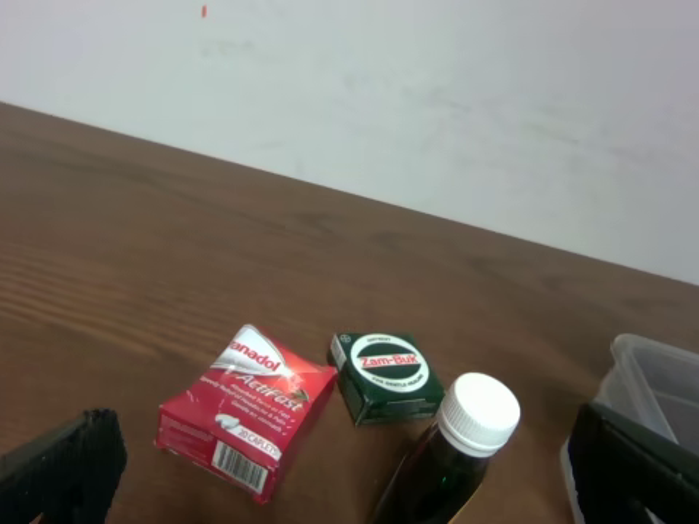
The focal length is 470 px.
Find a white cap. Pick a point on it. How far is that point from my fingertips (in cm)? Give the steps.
Where the fingertips would meet: pixel (330, 429), depth ≈ 9.5 cm
White cap: pixel (479, 409), depth ≈ 19.2 cm
Forward = object depth - fingertip depth = 19.2 - 9.5 = 9.7 cm
Right of the fingertips ≈ 6.0 cm
Down from the fingertips ≈ 2.6 cm
Distance = √(forward² + right² + down²) = √(9.7² + 6.0² + 2.6²) = 11.7 cm
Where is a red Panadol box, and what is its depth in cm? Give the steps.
Position in the image: (233, 424)
Edges: (207, 468), (276, 343)
Span in the image = √((276 - 207)² + (468 - 343)²) = 143 px
Real span ≈ 8.3 cm
Distance = focal length · real span / span in the image = 470 · 8.3 / 143 = 27.3 cm
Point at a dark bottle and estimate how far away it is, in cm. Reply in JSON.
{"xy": [437, 479], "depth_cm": 20.6}
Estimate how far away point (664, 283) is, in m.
0.65
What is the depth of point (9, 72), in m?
0.60
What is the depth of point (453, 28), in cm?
52.9
